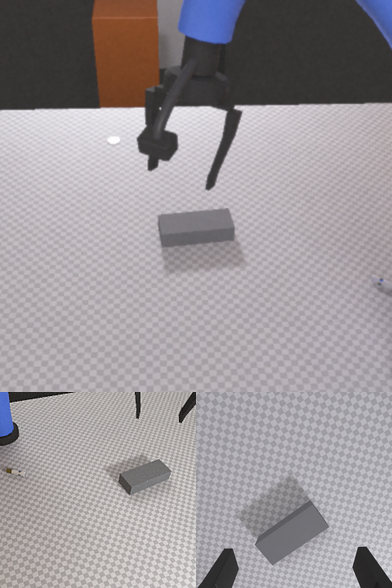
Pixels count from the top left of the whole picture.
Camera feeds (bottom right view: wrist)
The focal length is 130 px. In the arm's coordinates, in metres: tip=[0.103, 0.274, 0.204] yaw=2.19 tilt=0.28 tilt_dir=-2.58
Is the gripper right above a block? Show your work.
Block: at (291, 533)
Where the gripper would land: (293, 503)
Gap right in the image ≈ -0.003 m
Gap up in the image ≈ -0.041 m
Image right, in the arm's axes = (cos(yaw), sin(yaw)) = (cos(2.19), sin(2.19)) = (-0.580, 0.814)
Image up, in the arm's axes = (-sin(yaw), cos(yaw)) = (-0.814, -0.580)
Move = gap right * image right + gap up * image up = -0.003 * (-0.580, 0.814) + (-0.041) * (-0.814, -0.580) = (0.035, 0.021) m
New position = tip + move = (0.103, 0.274) + (0.035, 0.021) = (0.138, 0.295) m
Distance to move = sqrt(0.035^2 + 0.021^2) = 0.041 m
Lined up (within 0.02 m)? 0.041 >= 0.02, so no
